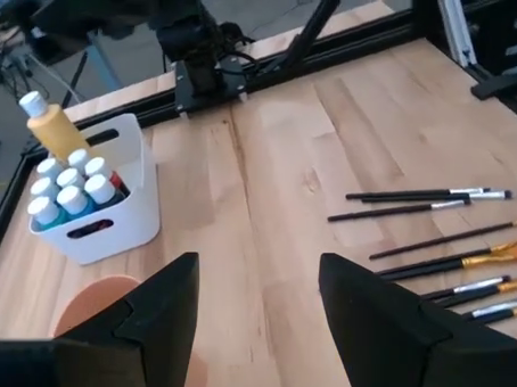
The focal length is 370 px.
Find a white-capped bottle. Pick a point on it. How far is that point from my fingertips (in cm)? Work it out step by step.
Where the fingertips would meet: at (262, 272), depth ~ 11.0 cm
White-capped bottle: at (47, 214), depth ~ 41.7 cm
Ahead = object depth - fingertip depth = 41.7 - 11.0 = 30.7 cm
Right of the fingertips ~ -21.6 cm
Down from the fingertips ~ -1.2 cm
Straight-line distance = sqrt(ahead**2 + right**2 + down**2) = sqrt(30.7**2 + (-21.6)**2 + (-1.2)**2) = 37.6 cm
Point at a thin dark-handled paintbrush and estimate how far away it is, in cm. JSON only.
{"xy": [487, 229], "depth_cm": 34.6}
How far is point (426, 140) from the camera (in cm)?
44.5
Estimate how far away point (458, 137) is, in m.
0.43
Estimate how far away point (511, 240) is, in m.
0.34
